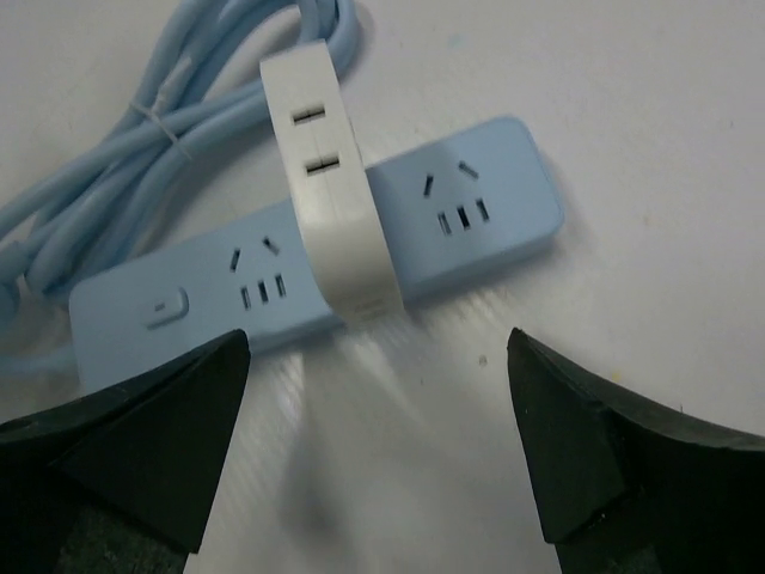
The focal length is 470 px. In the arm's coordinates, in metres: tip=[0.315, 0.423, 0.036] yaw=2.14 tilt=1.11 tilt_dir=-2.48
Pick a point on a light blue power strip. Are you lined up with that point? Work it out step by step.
Light blue power strip: at (478, 220)
Spot straight below the gripper: (375, 342)
Gap right in the picture ≈ 0.034 m
Gap up in the picture ≈ 0.036 m
Picture right, in the arm's axes = (cos(yaw), sin(yaw)) = (cos(2.14), sin(2.14)) = (-0.539, 0.842)
Picture up, in the arm's axes = (-sin(yaw), cos(yaw)) = (-0.842, -0.539)
Move = gap right × picture right + gap up × picture up = 0.034 × (-0.539, 0.842) + 0.036 × (-0.842, -0.539) = (-0.049, 0.009) m
Goal = tip + move = (0.315, 0.423) + (-0.049, 0.009) = (0.266, 0.432) m
Distance to move = √((-0.049)² + 0.009²) = 0.050 m
Lined up (within 0.02 m)? 0.050 ≥ 0.02, so no
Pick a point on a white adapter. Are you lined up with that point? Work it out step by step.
White adapter: at (336, 229)
Spot straight below the gripper: (375, 342)
Gap right in the picture ≈ 0.006 m (as if seen from straight overhead; perspective puts the point's pixel left of the landing spot)
Gap up in the picture ≈ 0.016 m
Picture right, in the arm's axes = (cos(yaw), sin(yaw)) = (cos(2.14), sin(2.14)) = (-0.539, 0.842)
Picture up, in the arm's axes = (-sin(yaw), cos(yaw)) = (-0.842, -0.539)
Move = gap right × picture right + gap up × picture up = 0.006 × (-0.539, 0.842) + 0.016 × (-0.842, -0.539) = (-0.017, -0.004) m
Goal = tip + move = (0.315, 0.423) + (-0.017, -0.004) = (0.298, 0.419) m
Distance to move = √((-0.017)² + (-0.004)²) = 0.017 m
Lined up (within 0.02 m)? 0.017 < 0.02, so yes
